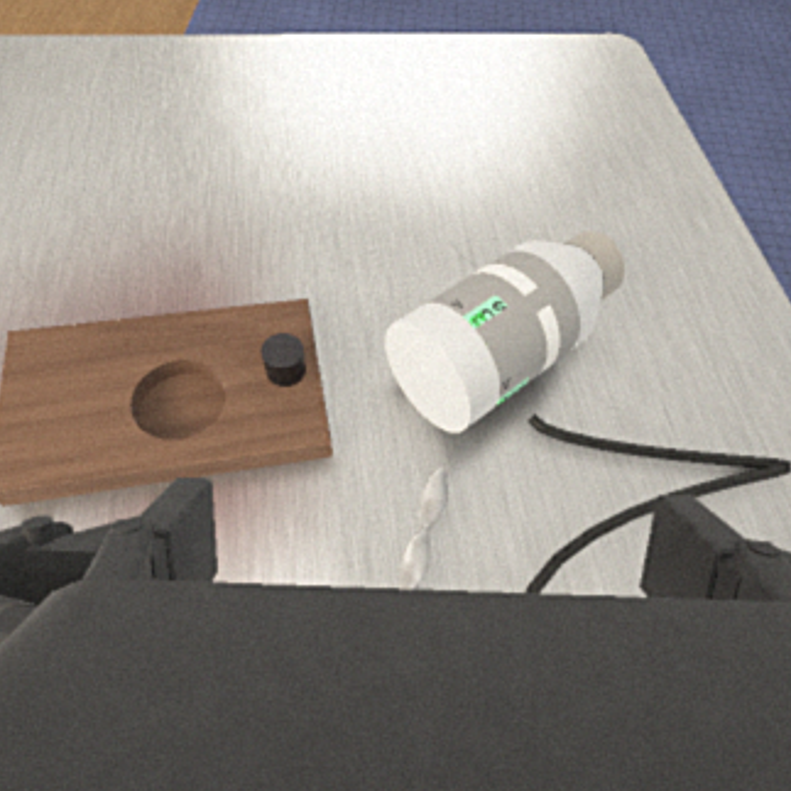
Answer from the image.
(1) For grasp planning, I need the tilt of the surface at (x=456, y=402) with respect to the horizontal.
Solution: 89°
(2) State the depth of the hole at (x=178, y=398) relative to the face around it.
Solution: 10 mm
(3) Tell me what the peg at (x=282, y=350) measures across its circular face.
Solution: 16 mm
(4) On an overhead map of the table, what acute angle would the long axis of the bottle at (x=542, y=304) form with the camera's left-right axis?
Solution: 40°
